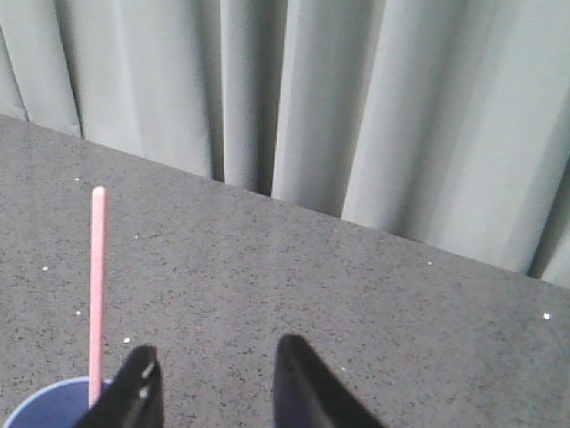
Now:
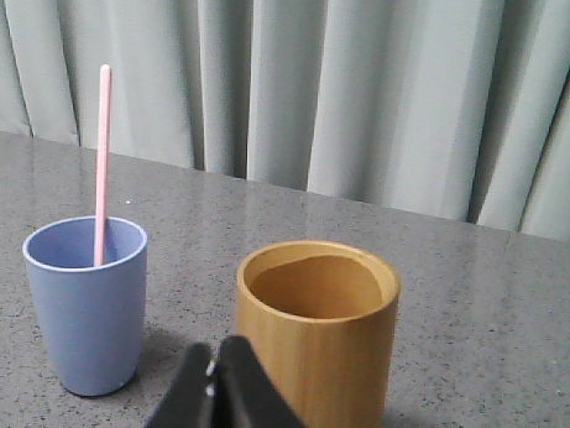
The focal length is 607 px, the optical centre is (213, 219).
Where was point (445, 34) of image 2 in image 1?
[531, 65]
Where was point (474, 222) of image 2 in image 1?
[538, 276]
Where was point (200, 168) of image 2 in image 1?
[219, 179]
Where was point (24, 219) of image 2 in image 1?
[17, 267]
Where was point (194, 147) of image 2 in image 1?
[212, 154]
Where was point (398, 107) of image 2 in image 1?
[460, 137]
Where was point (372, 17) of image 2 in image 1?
[438, 31]
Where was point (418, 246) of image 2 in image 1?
[475, 322]
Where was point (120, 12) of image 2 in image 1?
[125, 0]
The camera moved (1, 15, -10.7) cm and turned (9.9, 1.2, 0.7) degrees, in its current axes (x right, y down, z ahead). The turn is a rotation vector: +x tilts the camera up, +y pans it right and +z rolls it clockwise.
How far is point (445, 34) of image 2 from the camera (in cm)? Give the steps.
In image 1: (531, 65)
Lens distortion: small
With the camera's turn undone = (531, 65) rotated by (-9.9, -1.2, -0.7) degrees = (505, 170)
Parallax in y = 170 − 34 = 136 px
Pixels from centre = 170 − 219 = -49 px
Depth = (focal length × move down − pixels from centre × move ahead) / parallax = (607 × 15 − (-49) × (-10.7)) / 136 = (9105 − 524.3) / 136 = 8580.7 / 136 = 63.1 cm
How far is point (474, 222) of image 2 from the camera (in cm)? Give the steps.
In image 1: (538, 276)
Lens distortion: small
With the camera's turn undone = (538, 276) rotated by (-9.9, -1.2, -0.7) degrees = (533, 379)
Parallax in y = 379 − 222 = 157 px
Pixels from centre = 379 − 219 = 160 px
Depth = (focal length × move down − pixels from centre × move ahead) / parallax = (607 × 15 − 160 × (-10.7)) / 157 = (9105 − (-1712)) / 157 = 10817 / 157 = 68.9 cm
